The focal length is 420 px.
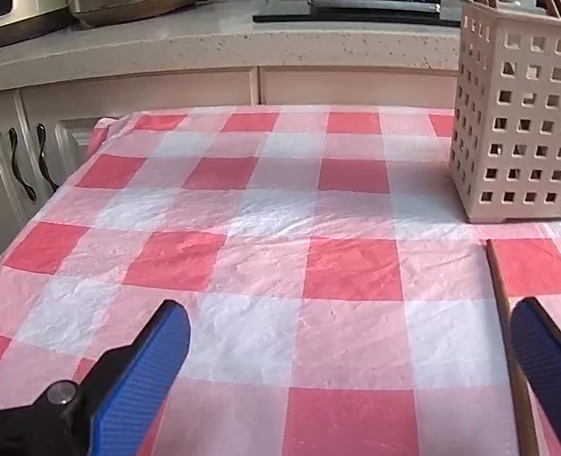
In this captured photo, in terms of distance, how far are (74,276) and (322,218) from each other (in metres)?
0.178

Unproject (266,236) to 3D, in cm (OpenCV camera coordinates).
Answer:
(-1.0, 0.6, 28.3)

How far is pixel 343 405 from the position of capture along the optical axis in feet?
0.577

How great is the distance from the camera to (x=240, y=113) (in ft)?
1.568

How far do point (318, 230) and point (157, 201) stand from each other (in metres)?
0.135

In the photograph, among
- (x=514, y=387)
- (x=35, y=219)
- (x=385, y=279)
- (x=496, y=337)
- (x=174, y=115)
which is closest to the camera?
(x=514, y=387)

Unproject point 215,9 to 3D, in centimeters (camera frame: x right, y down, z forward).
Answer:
(-12.8, -38.2, 67.7)

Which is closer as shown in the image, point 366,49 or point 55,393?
point 55,393

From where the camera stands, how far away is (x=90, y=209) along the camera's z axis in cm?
32.7

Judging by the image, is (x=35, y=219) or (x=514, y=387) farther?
(x=35, y=219)

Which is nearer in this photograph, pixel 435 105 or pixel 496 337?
pixel 496 337

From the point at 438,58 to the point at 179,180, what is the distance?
0.299 m

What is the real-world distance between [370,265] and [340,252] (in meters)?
0.023

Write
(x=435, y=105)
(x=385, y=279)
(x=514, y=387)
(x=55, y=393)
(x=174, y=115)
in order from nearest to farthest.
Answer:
(x=55, y=393), (x=514, y=387), (x=385, y=279), (x=435, y=105), (x=174, y=115)

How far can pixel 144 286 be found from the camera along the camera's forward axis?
0.819 feet

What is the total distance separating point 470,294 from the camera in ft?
0.730

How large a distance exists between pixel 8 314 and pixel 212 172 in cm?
20.9

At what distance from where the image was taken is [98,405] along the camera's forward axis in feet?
0.251

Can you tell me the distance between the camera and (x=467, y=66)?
26.0cm

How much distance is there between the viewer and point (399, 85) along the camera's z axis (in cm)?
45.0

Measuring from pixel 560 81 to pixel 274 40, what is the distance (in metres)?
0.310

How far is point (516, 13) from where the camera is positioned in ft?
0.614

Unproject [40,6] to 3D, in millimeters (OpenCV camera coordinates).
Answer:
(-519, -429, 684)
